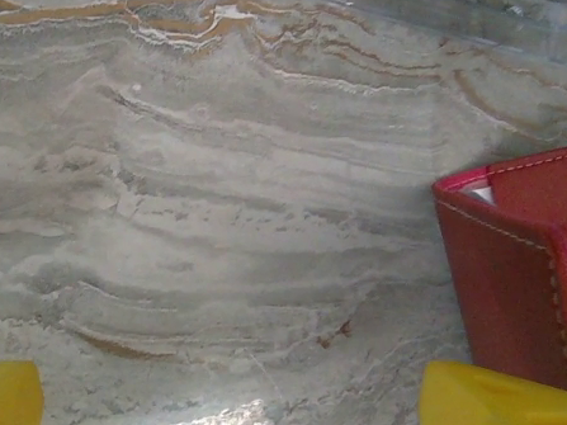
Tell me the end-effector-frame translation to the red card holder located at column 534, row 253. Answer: 2.2 inches to the right, 0.9 inches up and 0.4 inches forward
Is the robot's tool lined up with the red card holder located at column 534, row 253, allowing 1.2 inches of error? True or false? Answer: false
